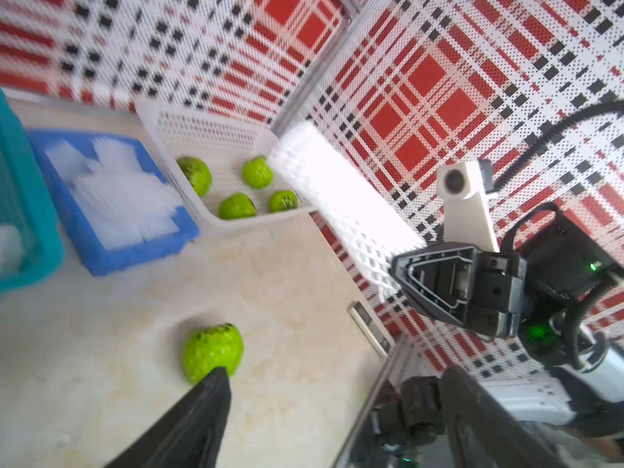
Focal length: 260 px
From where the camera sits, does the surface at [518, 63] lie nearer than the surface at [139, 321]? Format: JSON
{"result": false}
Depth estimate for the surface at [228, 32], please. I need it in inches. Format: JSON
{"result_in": 23.3}
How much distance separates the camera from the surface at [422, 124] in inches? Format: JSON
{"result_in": 26.3}
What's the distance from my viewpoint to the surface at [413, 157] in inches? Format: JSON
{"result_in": 27.2}
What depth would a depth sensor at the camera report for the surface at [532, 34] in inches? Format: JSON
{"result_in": 20.6}
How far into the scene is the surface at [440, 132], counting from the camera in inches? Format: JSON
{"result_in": 25.4}
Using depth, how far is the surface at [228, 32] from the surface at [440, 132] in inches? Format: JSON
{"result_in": 21.4}
